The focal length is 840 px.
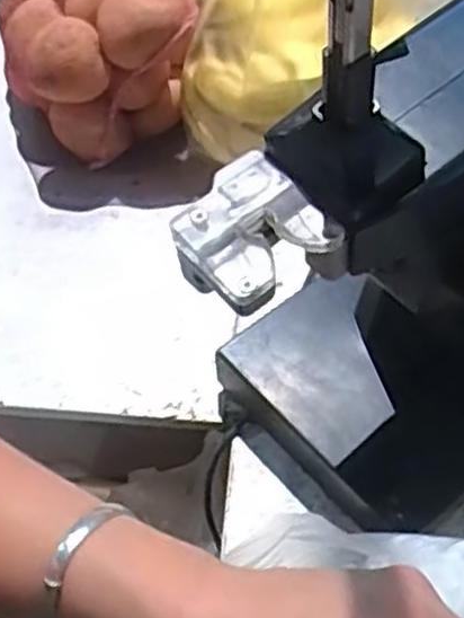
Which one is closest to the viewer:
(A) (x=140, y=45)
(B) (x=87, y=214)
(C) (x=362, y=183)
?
(C) (x=362, y=183)

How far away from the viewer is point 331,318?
66.3 centimetres

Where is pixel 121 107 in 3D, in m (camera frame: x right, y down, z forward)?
(-0.099, -0.180, 0.774)

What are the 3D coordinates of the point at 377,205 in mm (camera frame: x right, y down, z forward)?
(63, -44, 359)

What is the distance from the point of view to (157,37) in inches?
27.46

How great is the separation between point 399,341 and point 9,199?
41.0 centimetres

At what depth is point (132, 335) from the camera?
0.739m

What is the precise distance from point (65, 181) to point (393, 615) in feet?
2.123

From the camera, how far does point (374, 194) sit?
1.167ft

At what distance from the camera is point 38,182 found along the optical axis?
0.831 metres

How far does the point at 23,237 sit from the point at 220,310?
20.7cm

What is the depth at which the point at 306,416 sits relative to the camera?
24.59 inches

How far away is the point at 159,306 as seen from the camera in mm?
754

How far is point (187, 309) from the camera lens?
2.450 ft

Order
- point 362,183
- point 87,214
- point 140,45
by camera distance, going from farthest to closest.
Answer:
point 87,214, point 140,45, point 362,183

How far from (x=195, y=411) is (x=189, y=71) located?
0.998 feet

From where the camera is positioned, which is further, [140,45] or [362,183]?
[140,45]

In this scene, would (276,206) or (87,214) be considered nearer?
(276,206)

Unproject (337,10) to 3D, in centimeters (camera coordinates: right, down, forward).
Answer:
(3.8, -10.7, 30.8)

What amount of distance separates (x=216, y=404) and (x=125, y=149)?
0.880 ft

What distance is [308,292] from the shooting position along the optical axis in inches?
26.75

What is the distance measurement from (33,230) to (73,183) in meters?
0.060
